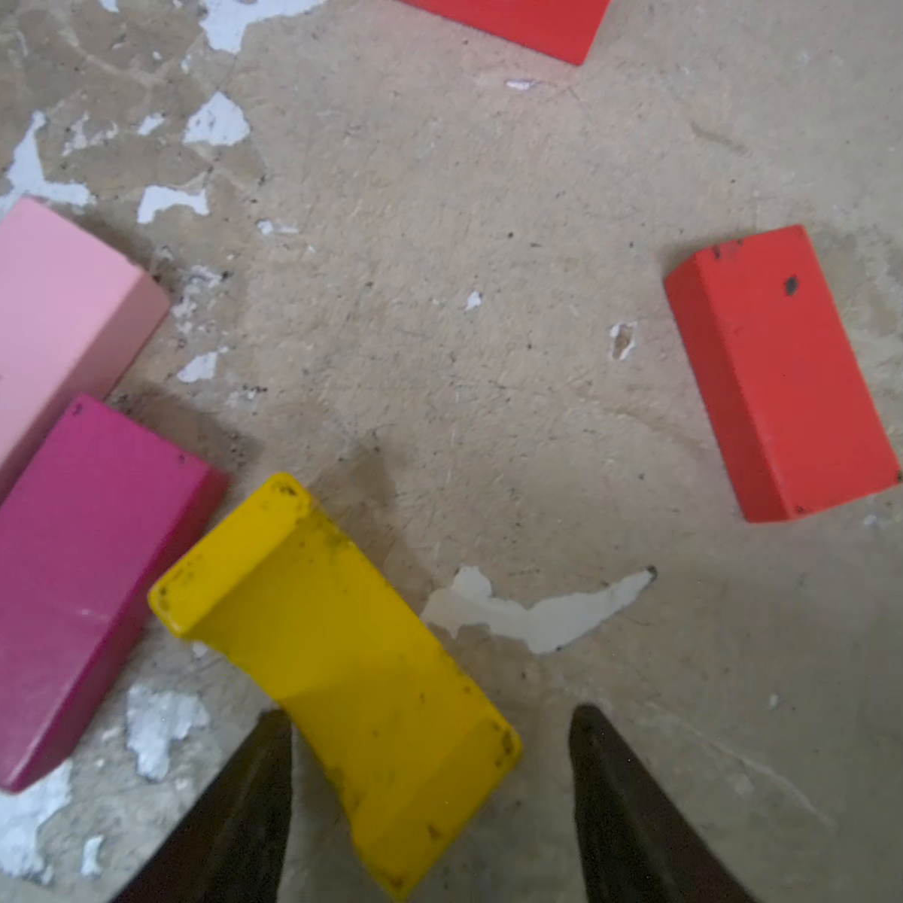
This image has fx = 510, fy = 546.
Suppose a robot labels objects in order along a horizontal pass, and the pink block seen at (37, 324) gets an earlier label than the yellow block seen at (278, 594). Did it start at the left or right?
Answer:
left
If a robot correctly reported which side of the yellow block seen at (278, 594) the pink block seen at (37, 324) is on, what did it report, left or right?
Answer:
left
